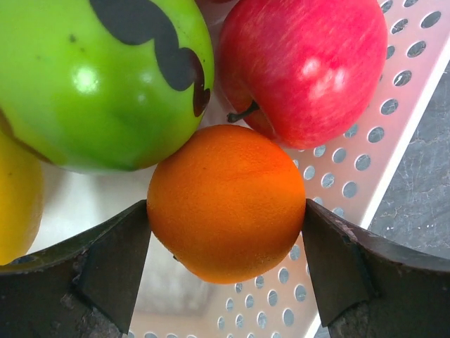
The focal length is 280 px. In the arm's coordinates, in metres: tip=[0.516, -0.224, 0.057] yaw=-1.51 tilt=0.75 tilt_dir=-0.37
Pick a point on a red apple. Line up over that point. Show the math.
Red apple: pixel (309, 63)
Where the gripper would land: (224, 204)
Gap right in the image: about 0.019 m
Gap up in the image: about 0.067 m
Image right, in the arm's axes = (cos(yaw), sin(yaw)) = (cos(-1.51), sin(-1.51)) = (0.061, -0.998)
Image up, in the arm's axes = (-sin(yaw), cos(yaw)) = (0.998, 0.061)
Move = gap right * image right + gap up * image up = 0.019 * (0.061, -0.998) + 0.067 * (0.998, 0.061) = (0.068, -0.015) m
Target = tip + move = (0.516, -0.224) + (0.068, -0.015) = (0.584, -0.239) m
Distance to move = sqrt(0.068^2 + (-0.015)^2) = 0.070 m
Lined up before the move (within 0.02 m)? 0.070 >= 0.02, so no
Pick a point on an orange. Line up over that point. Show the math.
Orange: pixel (226, 203)
Where the gripper would land: (224, 204)
Gap right in the image: about -0.013 m
Gap up in the image: about 0.014 m
Image right, in the arm's axes = (cos(yaw), sin(yaw)) = (cos(-1.51), sin(-1.51)) = (0.061, -0.998)
Image up, in the arm's axes = (-sin(yaw), cos(yaw)) = (0.998, 0.061)
Move = gap right * image right + gap up * image up = -0.013 * (0.061, -0.998) + 0.014 * (0.998, 0.061) = (0.013, 0.014) m
Target = tip + move = (0.516, -0.224) + (0.013, 0.014) = (0.529, -0.210) m
Distance to move = sqrt(0.013^2 + 0.014^2) = 0.019 m
Lined up before the move (within 0.02 m)? 0.019 < 0.02, so yes
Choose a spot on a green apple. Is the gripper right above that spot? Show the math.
Green apple: pixel (99, 78)
Where the gripper would land: (224, 204)
Gap right in the image: about -0.054 m
Gap up in the image: about 0.058 m
Image right, in the arm's axes = (cos(yaw), sin(yaw)) = (cos(-1.51), sin(-1.51)) = (0.061, -0.998)
Image up, in the arm's axes = (-sin(yaw), cos(yaw)) = (0.998, 0.061)
Move = gap right * image right + gap up * image up = -0.054 * (0.061, -0.998) + 0.058 * (0.998, 0.061) = (0.055, 0.057) m
Target = tip + move = (0.516, -0.224) + (0.055, 0.057) = (0.571, -0.167) m
Distance to move = sqrt(0.055^2 + 0.057^2) = 0.079 m
Lined up (within 0.02 m)? 0.079 >= 0.02, so no
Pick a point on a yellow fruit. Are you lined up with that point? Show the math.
Yellow fruit: pixel (15, 204)
Where the gripper would land: (224, 204)
Gap right in the image: about -0.088 m
Gap up in the image: about 0.016 m
Image right, in the arm's axes = (cos(yaw), sin(yaw)) = (cos(-1.51), sin(-1.51)) = (0.061, -0.998)
Image up, in the arm's axes = (-sin(yaw), cos(yaw)) = (0.998, 0.061)
Move = gap right * image right + gap up * image up = -0.088 * (0.061, -0.998) + 0.016 * (0.998, 0.061) = (0.011, 0.089) m
Target = tip + move = (0.516, -0.224) + (0.011, 0.089) = (0.527, -0.135) m
Distance to move = sqrt(0.011^2 + 0.089^2) = 0.090 m
Lined up (within 0.02 m)? 0.090 >= 0.02, so no
